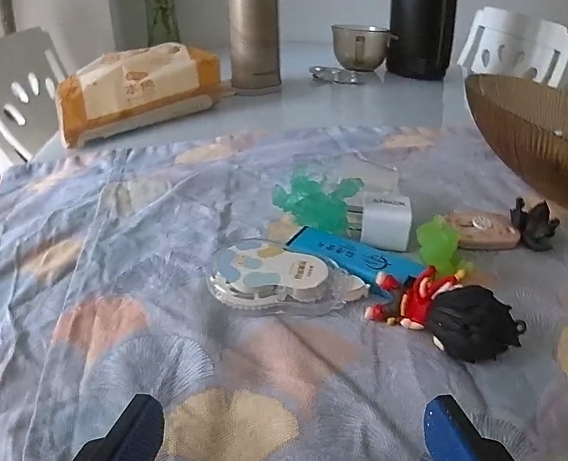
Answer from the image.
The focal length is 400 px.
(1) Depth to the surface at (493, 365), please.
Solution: 15.8 cm
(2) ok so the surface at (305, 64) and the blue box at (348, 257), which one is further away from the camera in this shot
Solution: the surface at (305, 64)
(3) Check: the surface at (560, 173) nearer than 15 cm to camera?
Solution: no
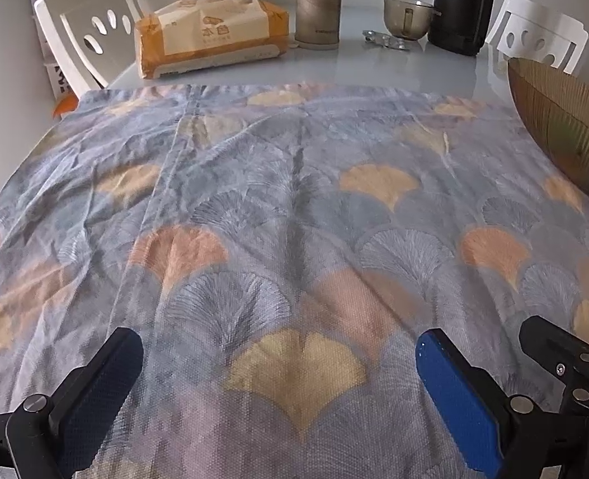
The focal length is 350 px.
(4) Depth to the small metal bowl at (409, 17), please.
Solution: 51.9 cm
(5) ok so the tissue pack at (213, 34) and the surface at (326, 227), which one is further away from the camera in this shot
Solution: the tissue pack at (213, 34)
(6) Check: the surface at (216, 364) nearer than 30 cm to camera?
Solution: yes
